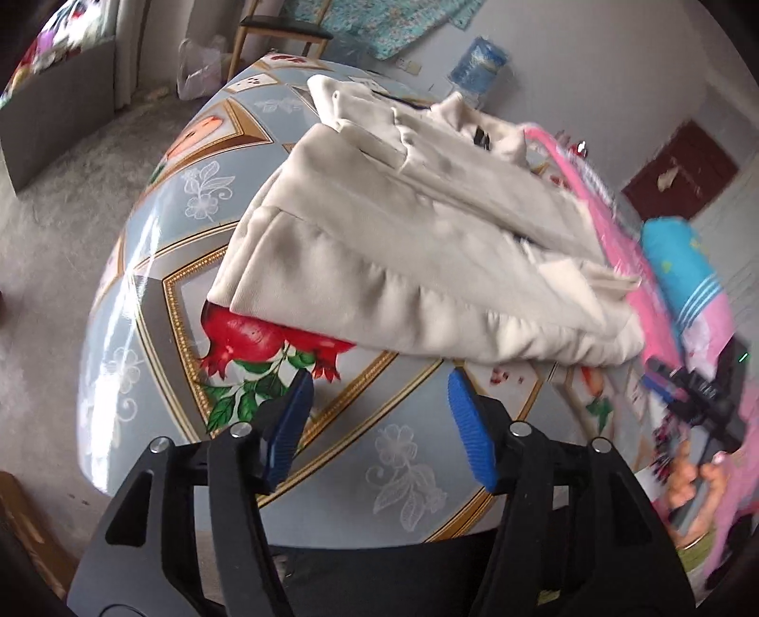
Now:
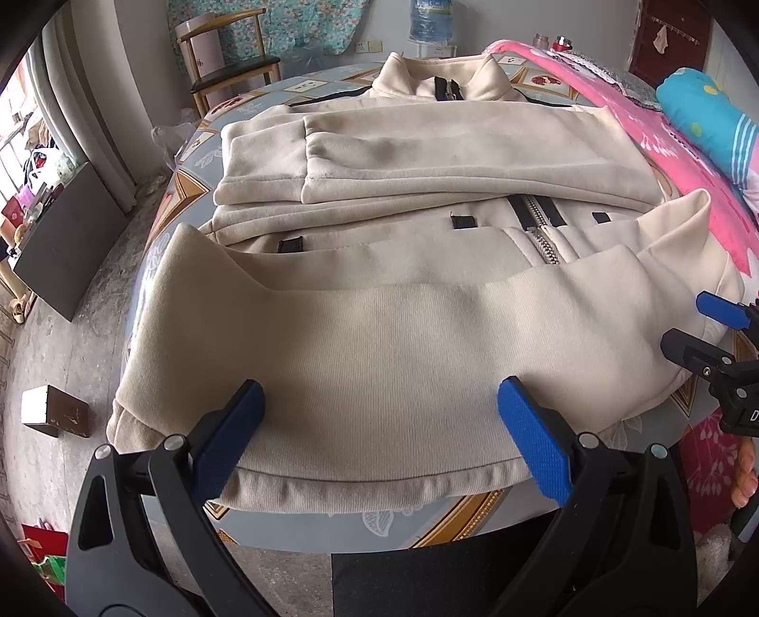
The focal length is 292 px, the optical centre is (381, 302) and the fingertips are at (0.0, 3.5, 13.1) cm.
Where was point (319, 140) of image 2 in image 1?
[410, 134]
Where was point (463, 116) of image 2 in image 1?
[492, 166]
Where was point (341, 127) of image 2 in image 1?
[417, 131]
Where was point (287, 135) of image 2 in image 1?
[382, 115]
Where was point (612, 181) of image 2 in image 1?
[576, 251]
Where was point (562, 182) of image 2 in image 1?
[548, 239]
